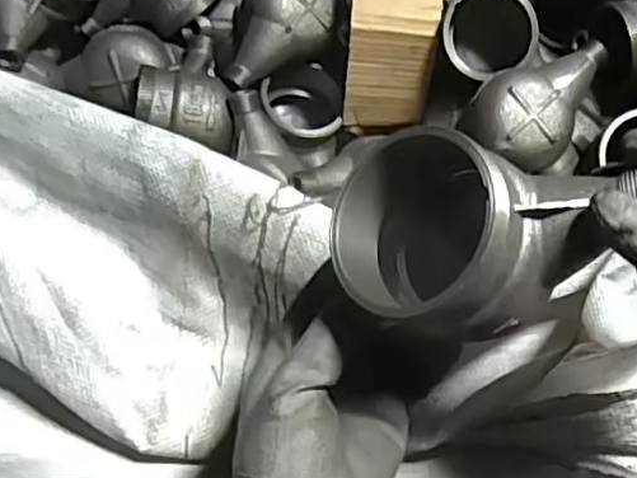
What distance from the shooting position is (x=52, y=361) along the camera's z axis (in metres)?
0.427

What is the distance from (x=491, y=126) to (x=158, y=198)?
0.842ft

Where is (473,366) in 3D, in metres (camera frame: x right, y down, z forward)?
(0.099, 0.081, 0.441)

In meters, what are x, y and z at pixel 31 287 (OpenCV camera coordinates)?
(-0.146, 0.027, 0.427)

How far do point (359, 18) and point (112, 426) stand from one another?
1.180 ft

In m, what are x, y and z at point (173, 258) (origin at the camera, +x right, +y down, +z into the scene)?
(-0.078, 0.012, 0.442)

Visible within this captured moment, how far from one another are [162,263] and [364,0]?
0.282m

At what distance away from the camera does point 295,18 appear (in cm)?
64.4

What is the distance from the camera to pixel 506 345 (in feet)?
1.432

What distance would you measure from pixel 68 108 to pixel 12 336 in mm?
125

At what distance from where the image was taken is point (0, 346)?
430 millimetres

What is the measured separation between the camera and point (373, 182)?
31.1 centimetres

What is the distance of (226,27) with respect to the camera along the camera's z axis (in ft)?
2.341

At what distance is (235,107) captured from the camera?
2.125 ft

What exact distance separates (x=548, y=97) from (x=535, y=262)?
284mm

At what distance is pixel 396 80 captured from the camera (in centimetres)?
63.4

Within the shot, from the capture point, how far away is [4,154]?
1.496ft
